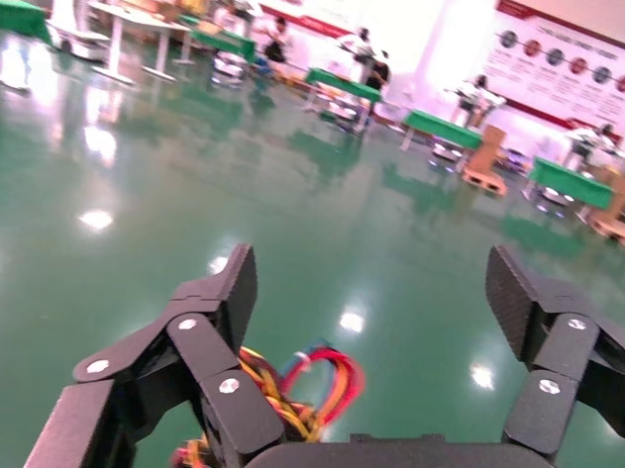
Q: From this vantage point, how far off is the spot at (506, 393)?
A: about 196.3 cm
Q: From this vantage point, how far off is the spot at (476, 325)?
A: about 241.3 cm
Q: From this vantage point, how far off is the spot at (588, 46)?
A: about 684.7 cm
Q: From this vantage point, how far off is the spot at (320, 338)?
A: about 193.7 cm
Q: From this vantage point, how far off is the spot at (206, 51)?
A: about 662.2 cm
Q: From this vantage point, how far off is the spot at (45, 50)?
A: about 449.2 cm
